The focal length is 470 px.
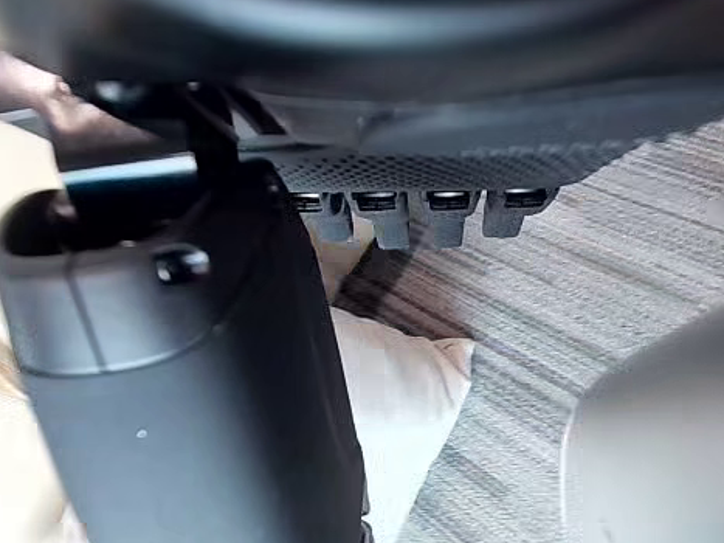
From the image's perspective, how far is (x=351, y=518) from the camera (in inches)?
2.99

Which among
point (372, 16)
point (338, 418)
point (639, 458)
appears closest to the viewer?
point (372, 16)

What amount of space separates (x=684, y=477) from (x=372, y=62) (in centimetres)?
10.2

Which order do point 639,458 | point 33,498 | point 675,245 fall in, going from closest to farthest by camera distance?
1. point 639,458
2. point 33,498
3. point 675,245

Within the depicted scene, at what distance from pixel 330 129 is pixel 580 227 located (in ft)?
2.066

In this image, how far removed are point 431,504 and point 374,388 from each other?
0.799 ft

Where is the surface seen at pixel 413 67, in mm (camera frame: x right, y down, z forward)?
(6, -22, 51)

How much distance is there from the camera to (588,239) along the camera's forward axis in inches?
23.93

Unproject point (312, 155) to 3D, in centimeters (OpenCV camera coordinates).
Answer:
(-0.7, -1.8, 7.4)

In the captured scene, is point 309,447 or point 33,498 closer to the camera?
point 309,447

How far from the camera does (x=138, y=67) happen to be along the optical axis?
5.2 cm

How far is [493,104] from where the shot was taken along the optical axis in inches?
2.19

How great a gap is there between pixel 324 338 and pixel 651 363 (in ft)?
0.353

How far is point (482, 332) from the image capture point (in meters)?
0.638

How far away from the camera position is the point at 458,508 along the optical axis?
58.9 cm

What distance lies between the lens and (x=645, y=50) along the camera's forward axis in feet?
0.158

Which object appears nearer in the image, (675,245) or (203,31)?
(203,31)

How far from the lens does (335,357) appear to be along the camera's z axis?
0.081m

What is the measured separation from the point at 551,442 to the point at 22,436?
1.838ft

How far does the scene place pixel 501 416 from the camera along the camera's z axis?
0.597m

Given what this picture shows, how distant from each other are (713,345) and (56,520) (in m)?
0.562

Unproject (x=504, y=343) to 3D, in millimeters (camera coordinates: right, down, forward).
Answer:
(195, 99, 620)

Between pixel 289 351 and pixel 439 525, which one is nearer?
pixel 289 351
